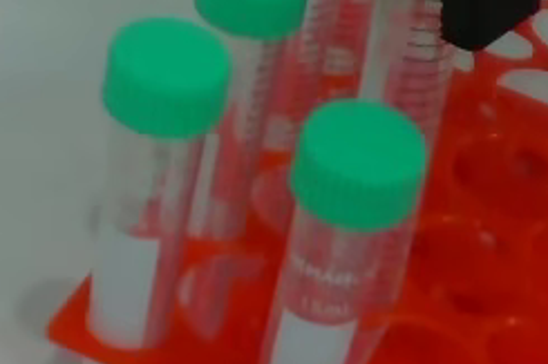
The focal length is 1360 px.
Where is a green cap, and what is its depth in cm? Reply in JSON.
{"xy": [358, 170], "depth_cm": 21.1}
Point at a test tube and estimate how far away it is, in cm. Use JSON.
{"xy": [168, 70], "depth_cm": 22.2}
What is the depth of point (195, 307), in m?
0.27
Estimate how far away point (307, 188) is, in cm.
21.5
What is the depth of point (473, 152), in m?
0.33
